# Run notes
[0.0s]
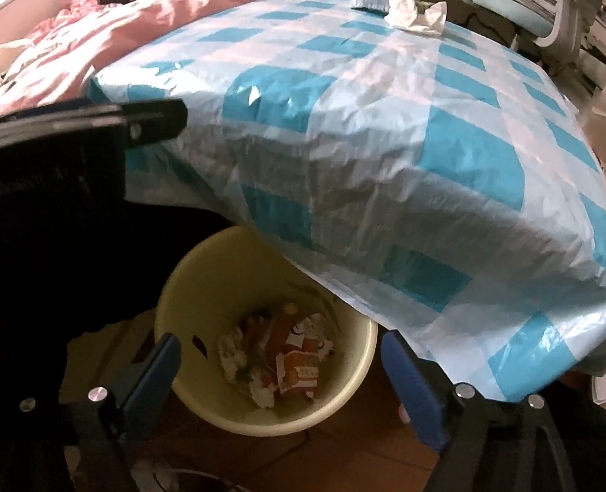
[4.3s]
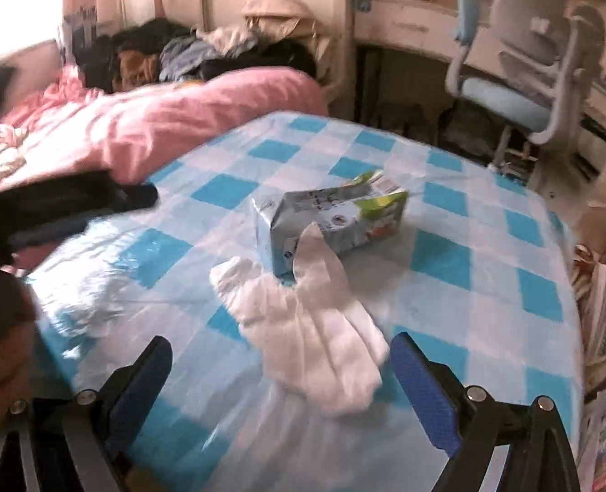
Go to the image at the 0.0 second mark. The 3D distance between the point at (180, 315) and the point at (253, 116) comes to twenty-three centimetres.
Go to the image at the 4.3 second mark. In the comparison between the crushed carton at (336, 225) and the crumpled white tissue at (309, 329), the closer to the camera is the crumpled white tissue.
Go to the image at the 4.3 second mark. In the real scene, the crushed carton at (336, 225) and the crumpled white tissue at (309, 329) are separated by seven centimetres, point to point.
